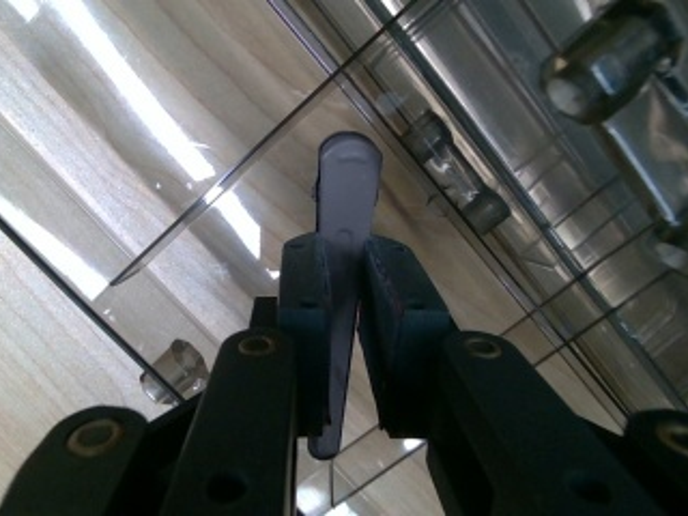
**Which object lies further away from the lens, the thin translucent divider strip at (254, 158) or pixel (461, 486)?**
the thin translucent divider strip at (254, 158)

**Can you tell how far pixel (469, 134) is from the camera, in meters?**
about 0.145 meters

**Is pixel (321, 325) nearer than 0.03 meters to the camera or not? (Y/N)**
N

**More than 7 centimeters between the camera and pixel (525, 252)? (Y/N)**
Y

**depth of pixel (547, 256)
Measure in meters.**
about 0.154 meters

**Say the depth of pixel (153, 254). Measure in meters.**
about 0.139 meters

